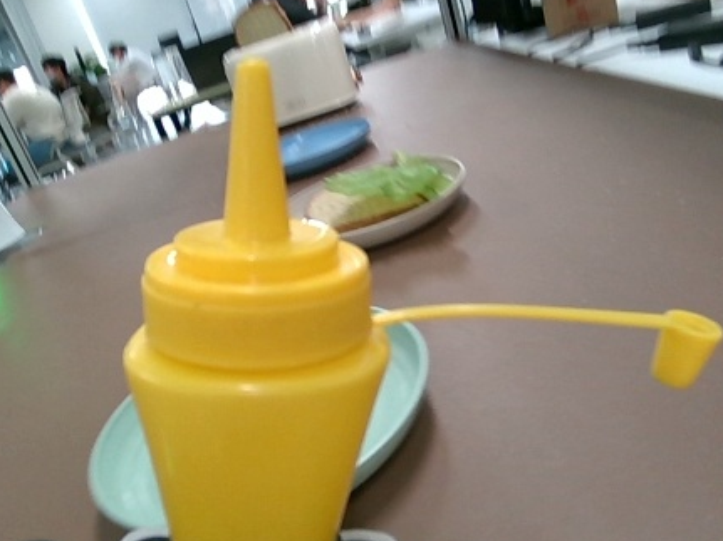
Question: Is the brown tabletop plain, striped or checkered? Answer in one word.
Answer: Plain

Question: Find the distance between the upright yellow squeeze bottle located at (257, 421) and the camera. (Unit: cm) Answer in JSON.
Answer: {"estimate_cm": 10.4}

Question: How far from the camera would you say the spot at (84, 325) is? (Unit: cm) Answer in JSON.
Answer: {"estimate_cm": 61.5}

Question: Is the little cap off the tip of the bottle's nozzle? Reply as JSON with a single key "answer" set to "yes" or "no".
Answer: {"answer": "yes"}

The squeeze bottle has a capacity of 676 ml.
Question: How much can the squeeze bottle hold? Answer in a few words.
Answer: 676 ml

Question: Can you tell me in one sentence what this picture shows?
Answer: A yellow squeeze bottle stands close to the camera on a brown table, with plates, bread topped with lettuce and a white toaster behind it, and people in the background.

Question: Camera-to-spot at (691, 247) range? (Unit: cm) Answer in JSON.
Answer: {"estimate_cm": 42.9}

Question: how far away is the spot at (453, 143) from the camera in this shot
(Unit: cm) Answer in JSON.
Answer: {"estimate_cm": 81.5}

